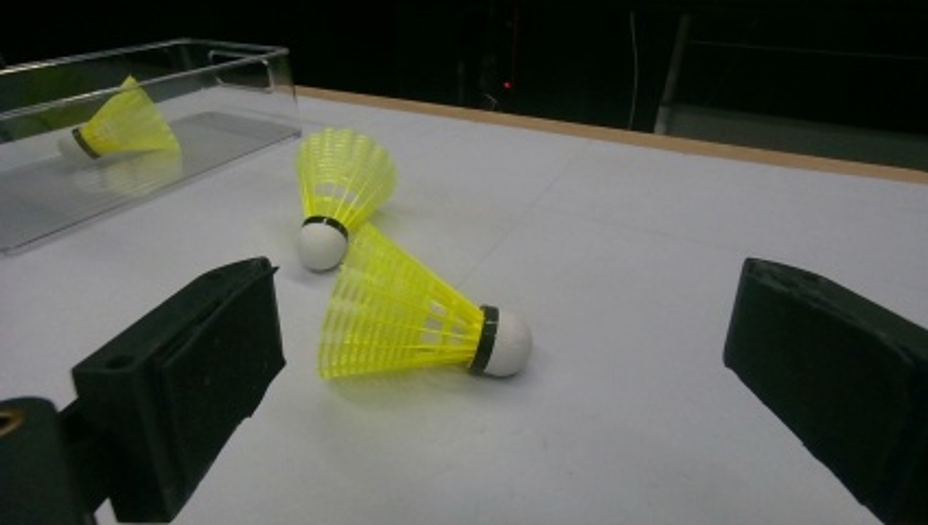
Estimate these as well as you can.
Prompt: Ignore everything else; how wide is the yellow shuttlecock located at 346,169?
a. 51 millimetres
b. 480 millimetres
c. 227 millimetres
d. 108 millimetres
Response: a. 51 millimetres

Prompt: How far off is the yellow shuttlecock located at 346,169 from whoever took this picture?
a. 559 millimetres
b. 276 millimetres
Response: b. 276 millimetres

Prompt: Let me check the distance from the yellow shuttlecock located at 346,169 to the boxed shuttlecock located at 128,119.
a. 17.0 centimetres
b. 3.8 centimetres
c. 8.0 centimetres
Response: a. 17.0 centimetres

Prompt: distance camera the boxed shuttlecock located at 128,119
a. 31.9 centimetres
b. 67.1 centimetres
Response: a. 31.9 centimetres

